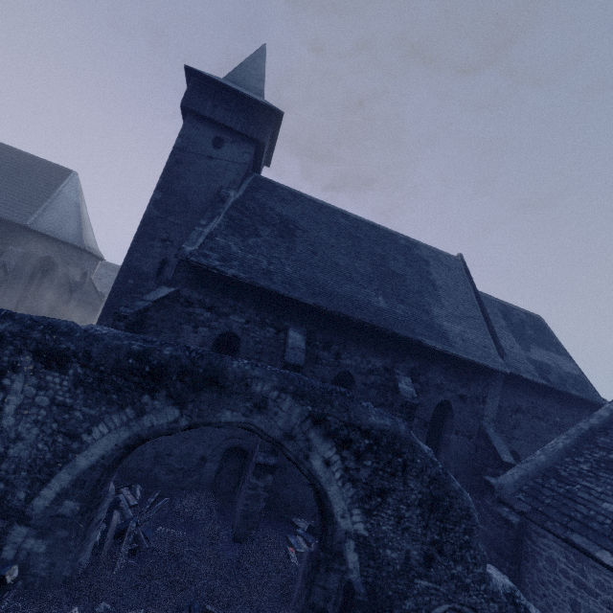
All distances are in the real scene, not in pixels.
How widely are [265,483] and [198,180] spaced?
1172cm

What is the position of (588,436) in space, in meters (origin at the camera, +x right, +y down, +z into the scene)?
(9.97, 4.59, 10.84)

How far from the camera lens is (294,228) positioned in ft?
44.3

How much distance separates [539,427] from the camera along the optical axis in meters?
13.4

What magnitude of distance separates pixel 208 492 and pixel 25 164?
22.2 m

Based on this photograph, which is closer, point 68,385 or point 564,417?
point 68,385

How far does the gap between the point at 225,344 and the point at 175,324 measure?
173 cm

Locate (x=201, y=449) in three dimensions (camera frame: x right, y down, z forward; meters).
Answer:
(-3.33, 4.55, 9.74)

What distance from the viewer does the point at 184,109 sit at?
1312cm

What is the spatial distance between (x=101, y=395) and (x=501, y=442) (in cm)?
1326

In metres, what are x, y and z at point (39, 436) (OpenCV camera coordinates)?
(-4.79, 2.33, 5.51)

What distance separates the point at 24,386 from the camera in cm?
552

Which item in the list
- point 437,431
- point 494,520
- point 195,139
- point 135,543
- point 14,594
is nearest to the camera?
point 14,594

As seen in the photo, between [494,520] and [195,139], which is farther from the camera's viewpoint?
[195,139]

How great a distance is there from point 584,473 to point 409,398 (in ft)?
18.6

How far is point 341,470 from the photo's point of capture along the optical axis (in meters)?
6.27

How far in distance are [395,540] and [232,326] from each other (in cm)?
722

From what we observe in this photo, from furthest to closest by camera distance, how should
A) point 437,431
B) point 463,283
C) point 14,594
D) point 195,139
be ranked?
point 463,283, point 195,139, point 437,431, point 14,594

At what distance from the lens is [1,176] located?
17.5 metres

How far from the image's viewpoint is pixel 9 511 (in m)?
5.29

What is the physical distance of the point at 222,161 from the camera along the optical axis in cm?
1334

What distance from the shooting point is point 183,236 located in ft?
41.3

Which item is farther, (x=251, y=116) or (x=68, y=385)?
(x=251, y=116)
